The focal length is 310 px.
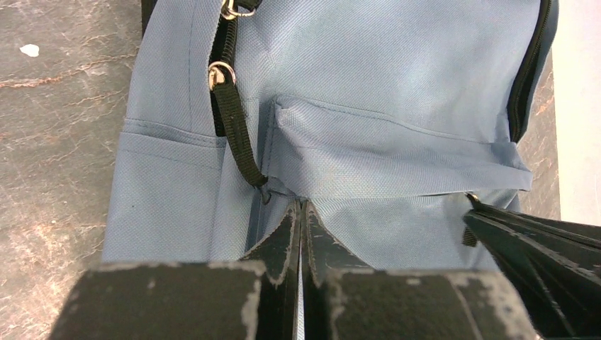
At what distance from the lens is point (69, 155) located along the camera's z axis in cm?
17.3

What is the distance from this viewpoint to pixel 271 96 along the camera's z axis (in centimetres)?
14.8

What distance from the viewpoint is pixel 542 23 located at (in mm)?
264

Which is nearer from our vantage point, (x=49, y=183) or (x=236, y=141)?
(x=236, y=141)

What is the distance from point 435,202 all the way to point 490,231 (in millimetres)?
35

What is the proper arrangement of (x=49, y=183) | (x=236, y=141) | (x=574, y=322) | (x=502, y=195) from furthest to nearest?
1. (x=502, y=195)
2. (x=49, y=183)
3. (x=574, y=322)
4. (x=236, y=141)

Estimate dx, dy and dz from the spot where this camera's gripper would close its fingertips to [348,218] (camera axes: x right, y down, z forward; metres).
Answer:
(0.026, 0.008, 0.024)

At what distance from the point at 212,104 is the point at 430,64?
6.00 inches

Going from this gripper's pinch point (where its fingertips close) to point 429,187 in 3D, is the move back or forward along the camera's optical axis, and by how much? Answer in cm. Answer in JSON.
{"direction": "forward", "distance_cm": 2.2}

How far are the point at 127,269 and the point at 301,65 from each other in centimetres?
13.9

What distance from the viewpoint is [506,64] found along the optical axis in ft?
0.84

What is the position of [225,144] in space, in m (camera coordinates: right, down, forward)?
(-0.035, -0.012, 0.135)

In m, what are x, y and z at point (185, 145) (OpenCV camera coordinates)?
(-0.055, -0.012, 0.140)

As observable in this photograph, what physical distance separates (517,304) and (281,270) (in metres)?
0.05

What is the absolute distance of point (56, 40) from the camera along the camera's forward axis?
16.6cm

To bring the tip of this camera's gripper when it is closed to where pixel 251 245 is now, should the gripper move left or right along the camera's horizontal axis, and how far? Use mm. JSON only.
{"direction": "left", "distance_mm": 23}

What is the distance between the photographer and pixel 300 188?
5.39 inches

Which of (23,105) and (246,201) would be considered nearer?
(246,201)

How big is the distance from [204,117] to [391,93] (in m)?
0.12

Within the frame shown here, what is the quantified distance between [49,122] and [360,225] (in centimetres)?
18.3

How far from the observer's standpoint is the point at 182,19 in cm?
12.9

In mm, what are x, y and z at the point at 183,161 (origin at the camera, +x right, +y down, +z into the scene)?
(-56, -5, 141)

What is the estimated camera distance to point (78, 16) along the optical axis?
0.557 feet

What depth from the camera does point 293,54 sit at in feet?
0.49

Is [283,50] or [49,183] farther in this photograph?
[49,183]

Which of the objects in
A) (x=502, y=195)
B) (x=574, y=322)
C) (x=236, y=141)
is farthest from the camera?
(x=502, y=195)

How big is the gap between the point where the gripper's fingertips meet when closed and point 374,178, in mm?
39
